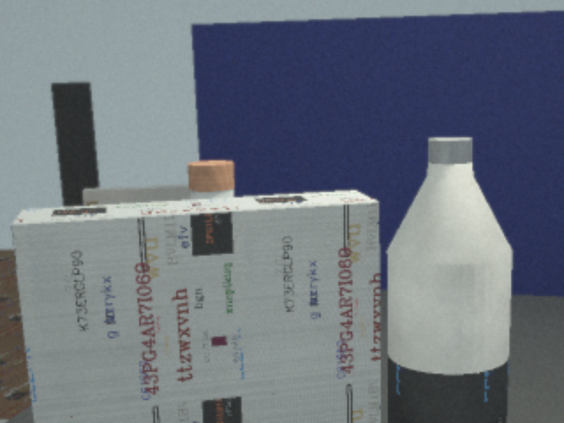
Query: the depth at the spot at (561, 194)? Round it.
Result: about 126 cm
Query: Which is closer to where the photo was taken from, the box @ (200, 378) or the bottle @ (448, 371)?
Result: the box
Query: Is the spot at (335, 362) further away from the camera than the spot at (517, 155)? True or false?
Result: false
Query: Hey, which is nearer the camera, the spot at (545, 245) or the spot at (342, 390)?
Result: the spot at (342, 390)
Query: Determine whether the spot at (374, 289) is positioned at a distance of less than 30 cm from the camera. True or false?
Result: false
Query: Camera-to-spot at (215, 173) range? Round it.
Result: about 54 cm
